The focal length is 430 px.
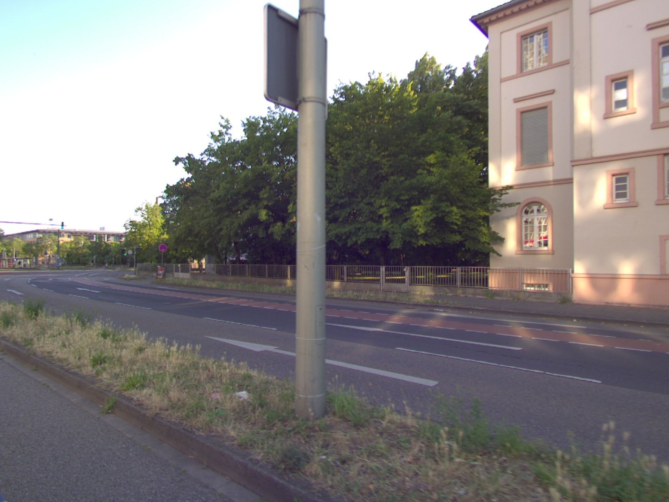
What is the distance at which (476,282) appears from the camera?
701 inches

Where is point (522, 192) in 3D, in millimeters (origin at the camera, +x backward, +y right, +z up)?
(-20106, 8426, 2555)

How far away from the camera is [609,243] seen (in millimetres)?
14749

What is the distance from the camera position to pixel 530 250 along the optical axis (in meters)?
20.0

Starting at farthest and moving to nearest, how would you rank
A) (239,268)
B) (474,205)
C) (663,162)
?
1. (239,268)
2. (474,205)
3. (663,162)

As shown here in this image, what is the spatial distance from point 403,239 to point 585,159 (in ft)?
24.4

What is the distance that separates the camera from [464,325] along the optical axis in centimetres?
1090

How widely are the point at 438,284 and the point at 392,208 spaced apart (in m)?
12.3

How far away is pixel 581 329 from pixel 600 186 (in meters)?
6.69

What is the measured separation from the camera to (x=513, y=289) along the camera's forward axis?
16.9 metres

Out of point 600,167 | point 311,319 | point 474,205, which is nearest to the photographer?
point 311,319

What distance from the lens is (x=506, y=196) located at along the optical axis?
20.5m

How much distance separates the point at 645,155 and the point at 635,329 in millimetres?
6349

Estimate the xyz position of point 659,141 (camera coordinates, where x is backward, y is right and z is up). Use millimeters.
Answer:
(-14007, 9955, 3279)

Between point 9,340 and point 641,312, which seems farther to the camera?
point 641,312

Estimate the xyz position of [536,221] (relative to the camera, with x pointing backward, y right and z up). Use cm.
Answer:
(-1988, 895, 130)

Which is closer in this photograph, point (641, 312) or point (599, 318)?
point (599, 318)

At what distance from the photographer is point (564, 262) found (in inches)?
748

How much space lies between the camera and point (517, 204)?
1900cm

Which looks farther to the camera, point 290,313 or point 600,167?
point 600,167

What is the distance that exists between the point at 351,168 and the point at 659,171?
10937 millimetres

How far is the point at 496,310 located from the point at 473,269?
4091mm

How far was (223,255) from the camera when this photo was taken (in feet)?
109
